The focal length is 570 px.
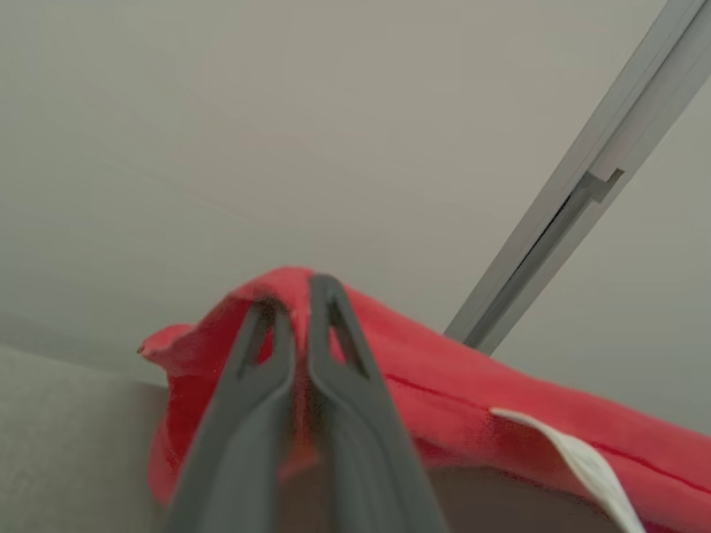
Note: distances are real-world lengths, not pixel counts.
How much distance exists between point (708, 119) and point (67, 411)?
55.1 cm

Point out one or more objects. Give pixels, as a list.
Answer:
- white care label (590, 474)

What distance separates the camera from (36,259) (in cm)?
54.5

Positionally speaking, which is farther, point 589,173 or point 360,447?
point 589,173

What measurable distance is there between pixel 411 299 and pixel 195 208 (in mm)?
238

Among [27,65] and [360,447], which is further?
[27,65]

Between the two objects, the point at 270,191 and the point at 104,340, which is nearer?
the point at 270,191

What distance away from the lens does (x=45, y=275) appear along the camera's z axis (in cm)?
55.5

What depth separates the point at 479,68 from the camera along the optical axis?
0.476 metres

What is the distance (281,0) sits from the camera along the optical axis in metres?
0.440

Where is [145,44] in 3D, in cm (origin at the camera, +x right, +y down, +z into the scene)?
(-17.3, -18.4, 45.0)

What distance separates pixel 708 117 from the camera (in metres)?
0.510

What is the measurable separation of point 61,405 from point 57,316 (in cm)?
35.0

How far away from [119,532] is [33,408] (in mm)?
80

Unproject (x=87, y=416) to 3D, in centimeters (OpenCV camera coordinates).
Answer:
(-13.5, 7.5, 27.5)

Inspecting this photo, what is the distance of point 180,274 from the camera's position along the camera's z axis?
56.3 cm

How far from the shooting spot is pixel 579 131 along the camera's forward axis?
0.511m

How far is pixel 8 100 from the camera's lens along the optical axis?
1.526 ft
